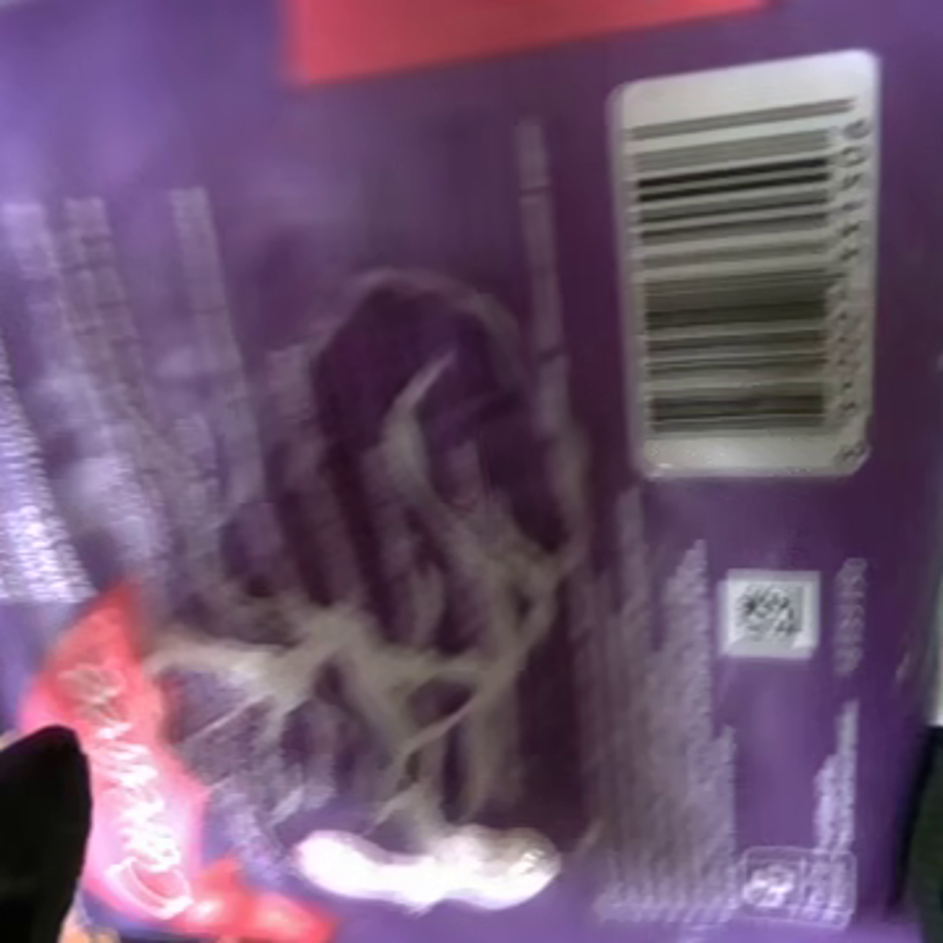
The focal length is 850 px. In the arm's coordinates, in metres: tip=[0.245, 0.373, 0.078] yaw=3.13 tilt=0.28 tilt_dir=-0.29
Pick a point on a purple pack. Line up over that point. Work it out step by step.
Purple pack: pixel (399, 318)
Where the gripper would land: (471, 774)
Error right in the image: about -0.005 m
Error up in the image: about 0.052 m
Image right, in the arm's axes = (cos(yaw), sin(yaw)) = (cos(3.13), sin(3.13)) = (-1.000, 0.012)
Image up, in the arm's axes = (-sin(yaw), cos(yaw)) = (-0.012, -1.000)
Move = error right * image right + error up * image up = -0.005 * (-1.000, 0.012) + 0.052 * (-0.012, -1.000) = (0.004, -0.052) m
Goal = tip + move = (0.245, 0.373) + (0.004, -0.052) = (0.249, 0.321) m
Distance to move = sqrt(0.004^2 + (-0.052)^2) = 0.052 m
Lined up to begin with (within 0.02 m)? 0.052 >= 0.02, so no
